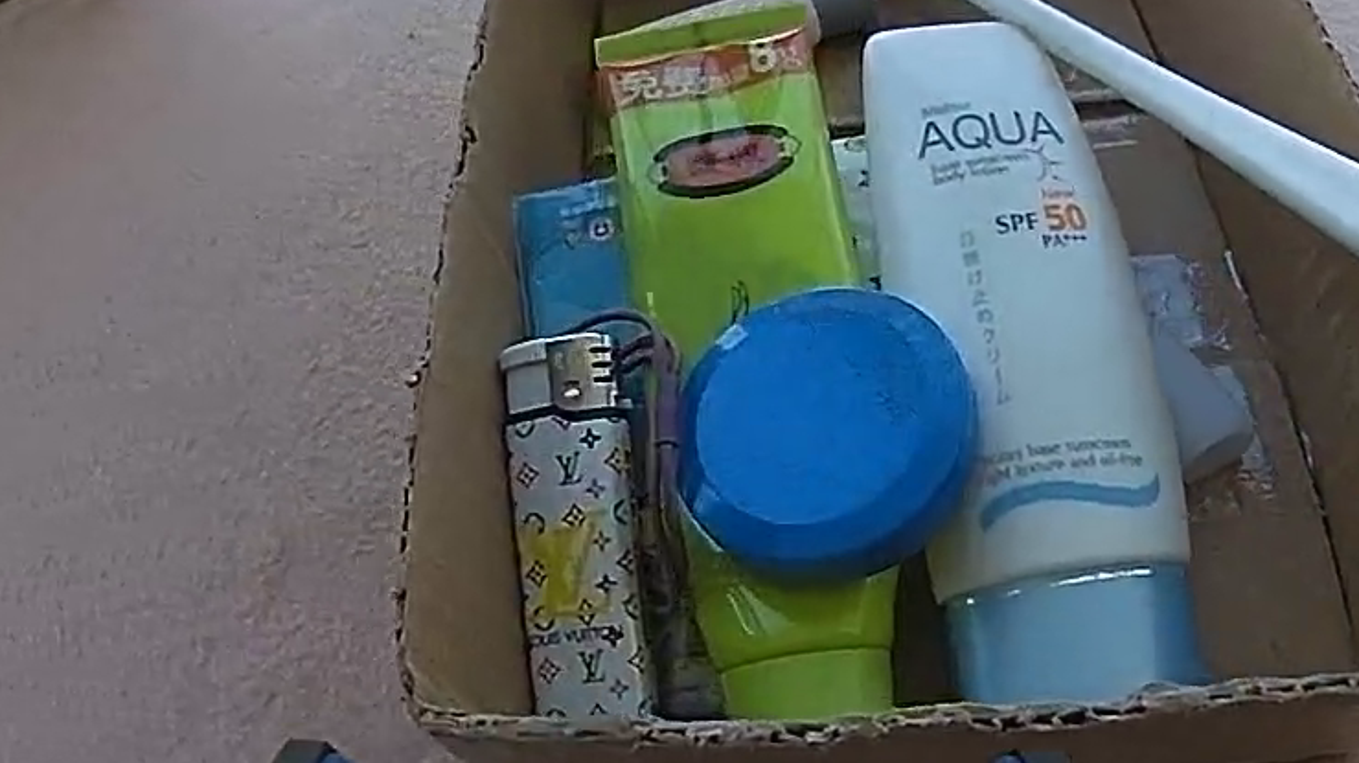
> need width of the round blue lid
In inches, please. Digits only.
1.8
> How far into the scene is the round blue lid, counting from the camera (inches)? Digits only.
6.9
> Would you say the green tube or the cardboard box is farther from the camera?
green tube
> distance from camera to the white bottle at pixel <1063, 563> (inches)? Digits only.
6.7
